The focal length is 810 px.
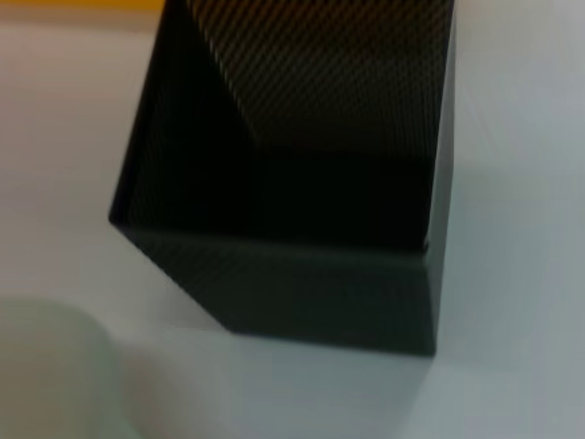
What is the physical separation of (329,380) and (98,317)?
0.305 ft

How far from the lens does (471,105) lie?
1.042 ft

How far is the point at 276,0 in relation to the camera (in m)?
0.23

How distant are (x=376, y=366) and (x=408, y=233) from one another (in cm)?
5.0

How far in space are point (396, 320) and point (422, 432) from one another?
0.06 metres

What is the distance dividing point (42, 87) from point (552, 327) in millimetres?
234

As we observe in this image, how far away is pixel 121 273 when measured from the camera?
1.038 ft

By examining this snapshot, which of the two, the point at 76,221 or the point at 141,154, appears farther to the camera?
the point at 76,221

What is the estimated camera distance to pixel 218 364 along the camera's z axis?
0.29 m

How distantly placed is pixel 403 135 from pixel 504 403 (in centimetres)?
9.7

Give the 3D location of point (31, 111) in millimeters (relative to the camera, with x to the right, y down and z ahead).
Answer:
(-113, -47, 356)

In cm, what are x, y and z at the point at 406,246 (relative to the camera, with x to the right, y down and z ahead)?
(4.1, 1.0, 29.7)

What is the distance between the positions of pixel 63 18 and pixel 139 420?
18.9 centimetres

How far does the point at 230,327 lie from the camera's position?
11.12 inches

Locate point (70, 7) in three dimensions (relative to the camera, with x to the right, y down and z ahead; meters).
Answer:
(-0.101, -0.096, 0.372)

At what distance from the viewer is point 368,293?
215 mm

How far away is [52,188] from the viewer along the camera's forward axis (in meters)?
0.34

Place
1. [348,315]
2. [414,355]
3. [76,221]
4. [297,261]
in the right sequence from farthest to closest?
[76,221], [414,355], [348,315], [297,261]

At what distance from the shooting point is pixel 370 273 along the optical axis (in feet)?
0.65

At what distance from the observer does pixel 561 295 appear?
0.924ft

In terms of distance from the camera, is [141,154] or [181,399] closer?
[141,154]

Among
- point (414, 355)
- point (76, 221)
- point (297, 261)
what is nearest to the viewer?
point (297, 261)

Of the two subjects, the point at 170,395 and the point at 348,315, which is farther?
the point at 170,395
